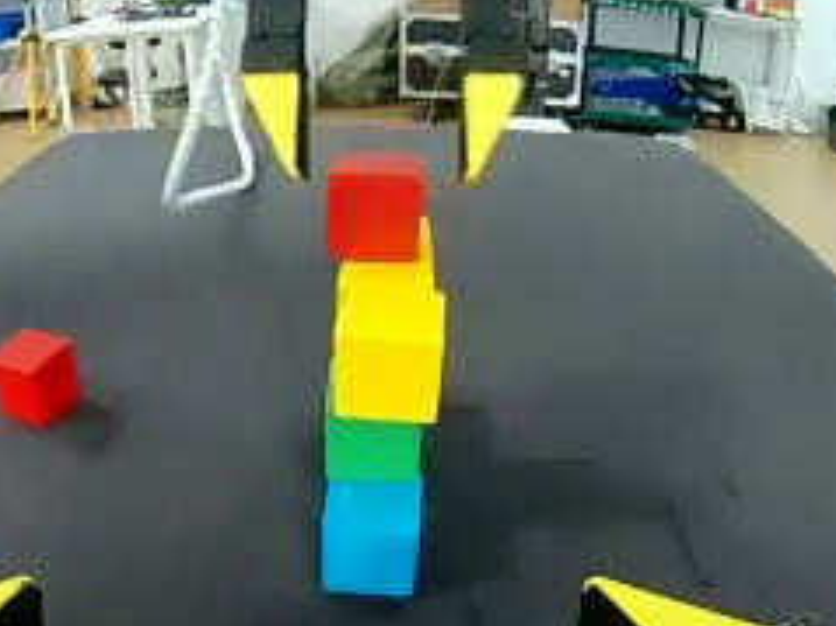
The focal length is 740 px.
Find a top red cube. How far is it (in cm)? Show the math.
Location: (376, 201)
Endpoints: (376, 155), (376, 260)
Apparent size = 260 - 155 = 105 px
Physical size ~ 3.4 cm
Distance from the camera = focal length * physical size / apparent size = 740 * 3.4 / 105 = 24.0 cm
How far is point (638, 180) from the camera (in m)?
0.608
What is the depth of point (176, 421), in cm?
31.7
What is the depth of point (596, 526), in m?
0.256
